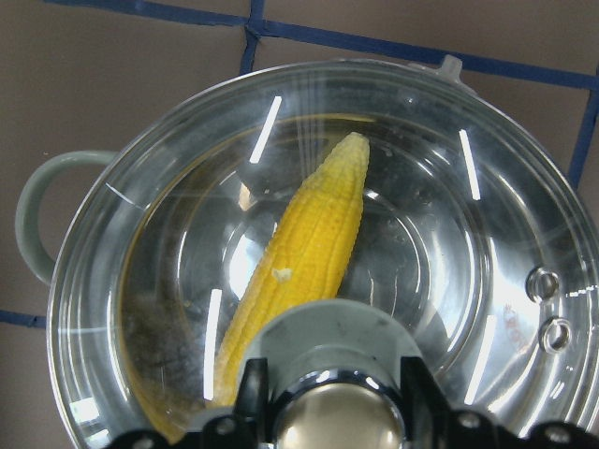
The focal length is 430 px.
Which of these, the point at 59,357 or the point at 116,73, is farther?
the point at 116,73

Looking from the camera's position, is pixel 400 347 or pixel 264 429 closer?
pixel 264 429

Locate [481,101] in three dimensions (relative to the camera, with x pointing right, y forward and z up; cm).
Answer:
(7.4, 18.1, 5.0)

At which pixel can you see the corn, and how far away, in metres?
(300,270), 0.226 metres

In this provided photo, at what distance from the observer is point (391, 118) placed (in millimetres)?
193

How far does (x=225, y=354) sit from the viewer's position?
244 millimetres

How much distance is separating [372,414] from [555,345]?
0.402ft

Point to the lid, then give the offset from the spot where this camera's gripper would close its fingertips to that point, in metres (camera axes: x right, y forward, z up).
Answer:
[467,243], offset (0.084, 0.093, 0.047)

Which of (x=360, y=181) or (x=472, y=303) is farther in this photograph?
(x=472, y=303)

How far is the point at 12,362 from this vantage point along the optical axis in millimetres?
341

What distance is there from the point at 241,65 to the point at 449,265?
19.1cm

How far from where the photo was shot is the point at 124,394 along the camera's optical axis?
0.675 feet

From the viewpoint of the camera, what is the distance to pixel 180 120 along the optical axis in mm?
178

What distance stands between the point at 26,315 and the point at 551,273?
1.177 ft

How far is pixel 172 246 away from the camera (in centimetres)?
24.8

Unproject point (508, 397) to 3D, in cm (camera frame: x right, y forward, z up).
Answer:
(10.5, 22.2, -9.1)

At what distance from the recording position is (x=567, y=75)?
29.4 cm

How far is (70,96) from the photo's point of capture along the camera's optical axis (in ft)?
0.99

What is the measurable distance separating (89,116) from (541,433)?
315 mm
